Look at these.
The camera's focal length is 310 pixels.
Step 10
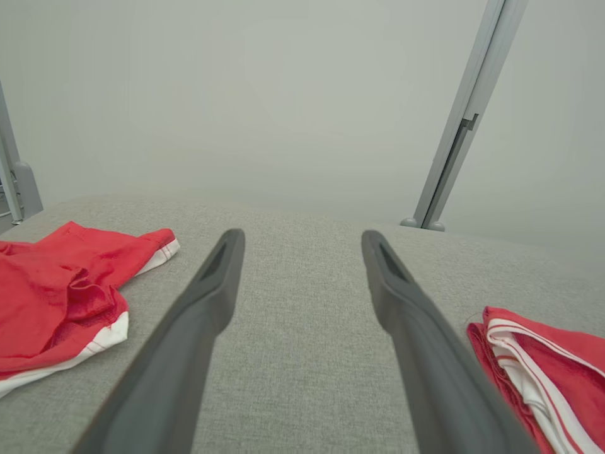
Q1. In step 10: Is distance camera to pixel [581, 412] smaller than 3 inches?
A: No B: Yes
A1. A: No

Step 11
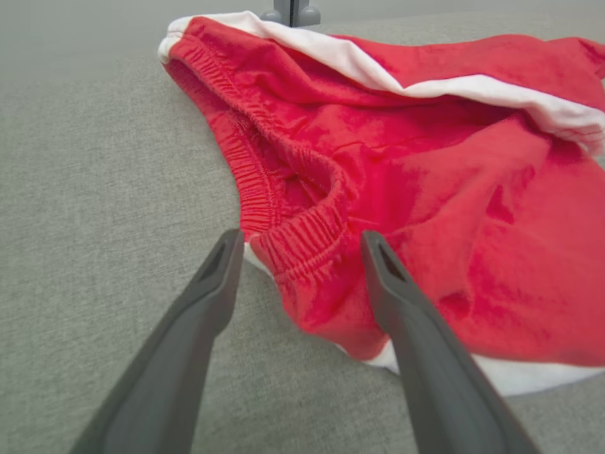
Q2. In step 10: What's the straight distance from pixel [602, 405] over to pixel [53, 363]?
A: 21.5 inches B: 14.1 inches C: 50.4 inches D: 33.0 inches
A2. B: 14.1 inches

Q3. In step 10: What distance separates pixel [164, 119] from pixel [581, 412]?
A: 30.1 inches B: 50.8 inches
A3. A: 30.1 inches

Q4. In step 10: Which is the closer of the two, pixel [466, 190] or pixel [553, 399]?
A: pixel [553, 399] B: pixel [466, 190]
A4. A: pixel [553, 399]

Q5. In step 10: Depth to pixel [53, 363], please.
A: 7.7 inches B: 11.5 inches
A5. A: 7.7 inches

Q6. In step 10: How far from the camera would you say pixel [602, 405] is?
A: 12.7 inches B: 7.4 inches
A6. B: 7.4 inches

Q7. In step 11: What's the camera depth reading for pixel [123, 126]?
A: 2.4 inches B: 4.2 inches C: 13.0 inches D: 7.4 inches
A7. D: 7.4 inches

